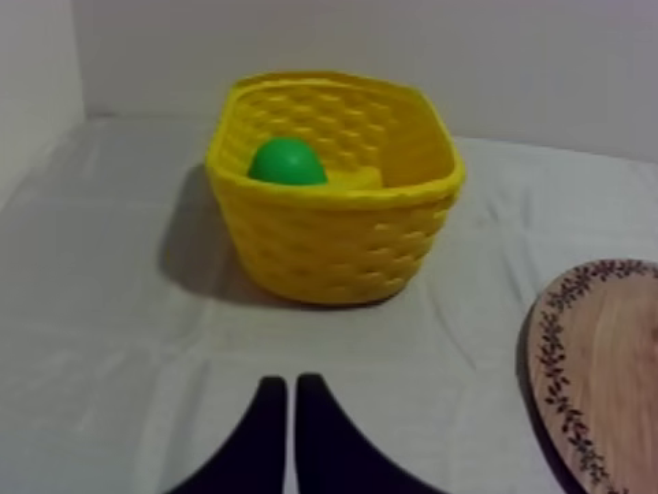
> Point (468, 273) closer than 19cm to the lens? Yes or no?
no
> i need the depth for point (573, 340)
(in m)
Around 0.365m.
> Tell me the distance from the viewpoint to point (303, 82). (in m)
It's about 0.504m away.
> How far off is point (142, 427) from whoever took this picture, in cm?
Looks like 29.6cm.
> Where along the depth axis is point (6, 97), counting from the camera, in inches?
Depth: 18.5in.
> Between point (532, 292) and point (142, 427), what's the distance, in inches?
Estimated: 12.5in.
